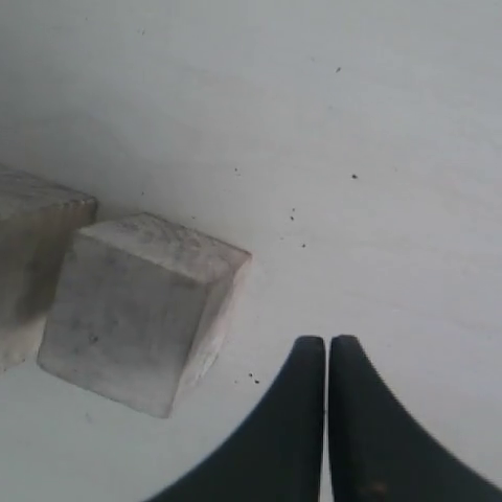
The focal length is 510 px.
breadth of the smallest cube at (136, 329) - 0.053 m
